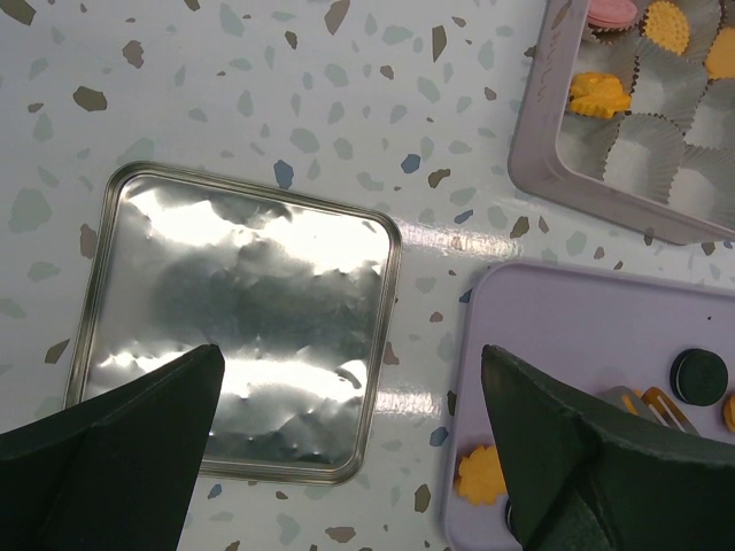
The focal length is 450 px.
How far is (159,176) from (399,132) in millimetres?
160

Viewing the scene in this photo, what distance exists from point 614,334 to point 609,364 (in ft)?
0.079

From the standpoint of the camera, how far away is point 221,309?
28.7 cm

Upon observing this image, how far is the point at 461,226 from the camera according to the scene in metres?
0.324

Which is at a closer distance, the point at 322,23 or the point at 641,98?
the point at 322,23

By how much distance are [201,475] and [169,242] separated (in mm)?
149

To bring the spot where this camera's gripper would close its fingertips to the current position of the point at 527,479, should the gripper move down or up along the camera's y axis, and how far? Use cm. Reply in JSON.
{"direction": "down", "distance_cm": 2.3}

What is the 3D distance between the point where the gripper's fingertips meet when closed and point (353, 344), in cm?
15.8

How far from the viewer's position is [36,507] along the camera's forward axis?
6.5cm

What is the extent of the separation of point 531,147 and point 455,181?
0.056 metres

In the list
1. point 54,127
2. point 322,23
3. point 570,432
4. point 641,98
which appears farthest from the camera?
point 641,98

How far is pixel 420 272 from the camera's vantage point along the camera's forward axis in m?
0.318

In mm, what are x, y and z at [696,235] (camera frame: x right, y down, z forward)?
(242, -33, 333)

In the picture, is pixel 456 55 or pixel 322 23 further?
pixel 456 55

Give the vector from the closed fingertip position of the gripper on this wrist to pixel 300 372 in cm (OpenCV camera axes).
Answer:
(-4.2, 3.8, 15.0)

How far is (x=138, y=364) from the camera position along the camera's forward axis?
0.906ft

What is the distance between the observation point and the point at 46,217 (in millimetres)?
265

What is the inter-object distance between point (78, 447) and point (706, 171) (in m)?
0.437

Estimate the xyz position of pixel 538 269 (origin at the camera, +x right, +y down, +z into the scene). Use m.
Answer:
(0.122, -0.007, 0.334)

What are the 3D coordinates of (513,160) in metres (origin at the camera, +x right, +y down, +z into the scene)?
(0.101, -0.087, 0.324)

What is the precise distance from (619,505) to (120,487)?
89mm

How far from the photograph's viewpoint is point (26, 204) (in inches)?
10.35

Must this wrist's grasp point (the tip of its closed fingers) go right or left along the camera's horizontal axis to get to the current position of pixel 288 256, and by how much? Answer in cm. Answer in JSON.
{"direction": "left", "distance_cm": 4.9}

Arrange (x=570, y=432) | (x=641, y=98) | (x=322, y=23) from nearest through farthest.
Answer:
(x=570, y=432), (x=322, y=23), (x=641, y=98)

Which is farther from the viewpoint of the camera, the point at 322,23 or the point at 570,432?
the point at 322,23

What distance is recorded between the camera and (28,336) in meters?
0.264

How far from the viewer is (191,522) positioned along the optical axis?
28.5 centimetres
